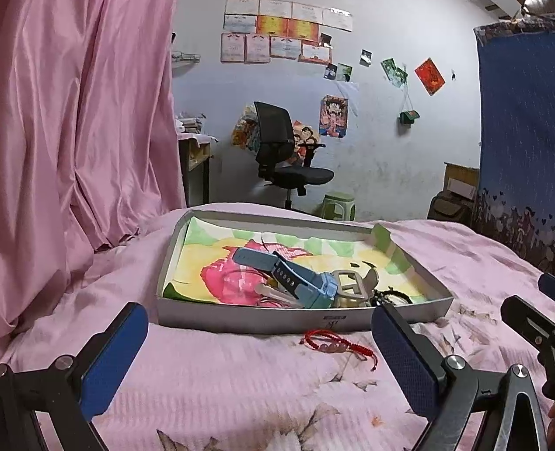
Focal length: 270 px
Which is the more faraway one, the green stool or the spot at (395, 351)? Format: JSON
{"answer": "green stool"}
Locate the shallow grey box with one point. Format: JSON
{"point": [246, 319]}
